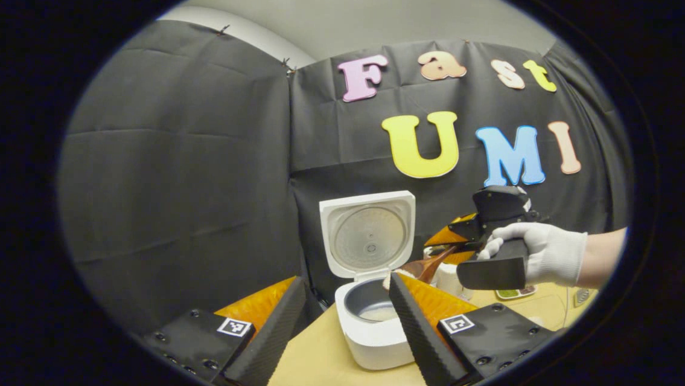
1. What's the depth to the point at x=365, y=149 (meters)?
The point at x=365, y=149 has a depth from the camera of 0.909 metres.
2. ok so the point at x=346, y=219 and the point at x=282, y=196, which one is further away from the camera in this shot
Given the point at x=346, y=219 and the point at x=282, y=196, the farther one from the lens is the point at x=282, y=196.
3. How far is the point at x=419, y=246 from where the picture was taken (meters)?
The estimated depth of the point at x=419, y=246 from the camera is 0.828 metres.
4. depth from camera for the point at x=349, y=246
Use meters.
The distance from the camera to the point at x=349, y=246 is 0.515 metres.
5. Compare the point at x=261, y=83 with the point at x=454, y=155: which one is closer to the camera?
Of the point at x=261, y=83 and the point at x=454, y=155, the camera is closer to the point at x=454, y=155.
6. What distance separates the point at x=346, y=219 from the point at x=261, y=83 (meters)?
The real-world distance between the point at x=346, y=219 and the point at x=261, y=83 is approximately 1.007 metres.
